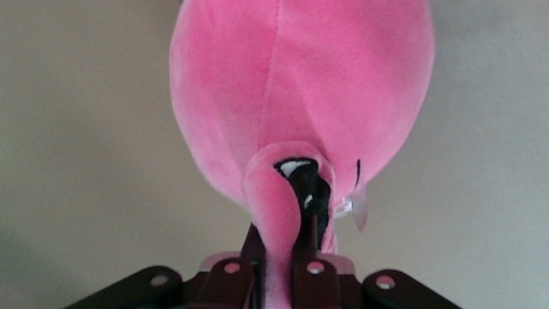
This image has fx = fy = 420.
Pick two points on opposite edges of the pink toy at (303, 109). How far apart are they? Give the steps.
Actual span: about 12.9 cm
Edges: (175, 31), (387, 160)
Apparent span = sqrt((387 - 175)^2 + (160 - 31)^2) = 248 px
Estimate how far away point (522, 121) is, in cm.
34.3
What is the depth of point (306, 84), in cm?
17.8
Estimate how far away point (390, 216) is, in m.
0.435
